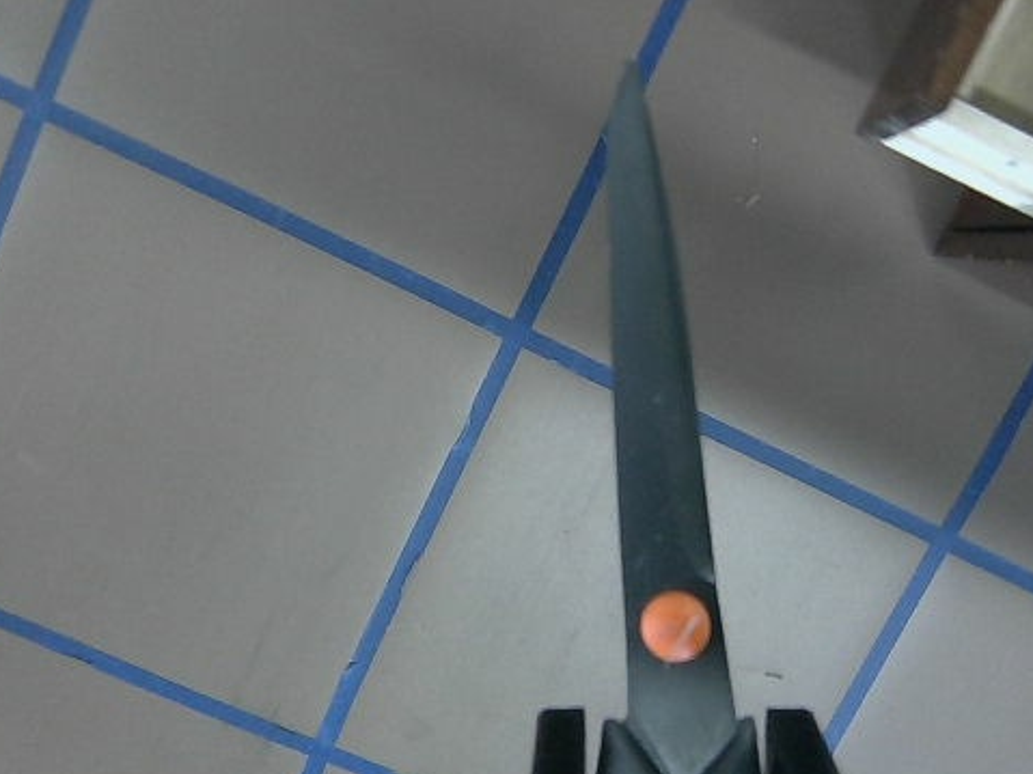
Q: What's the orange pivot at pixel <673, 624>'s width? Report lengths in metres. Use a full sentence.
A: The width across the orange pivot at pixel <673, 624> works out to 0.010 metres.
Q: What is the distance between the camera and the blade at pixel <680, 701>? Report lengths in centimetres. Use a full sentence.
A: The blade at pixel <680, 701> sits 14.3 centimetres from the camera.
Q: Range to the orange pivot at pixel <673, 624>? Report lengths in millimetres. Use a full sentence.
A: In this image, the depth of the orange pivot at pixel <673, 624> is roughly 145 millimetres.
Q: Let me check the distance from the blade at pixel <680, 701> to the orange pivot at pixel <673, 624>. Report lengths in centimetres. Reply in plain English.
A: Straight-line distance, the blade at pixel <680, 701> to the orange pivot at pixel <673, 624>: 1.1 centimetres.
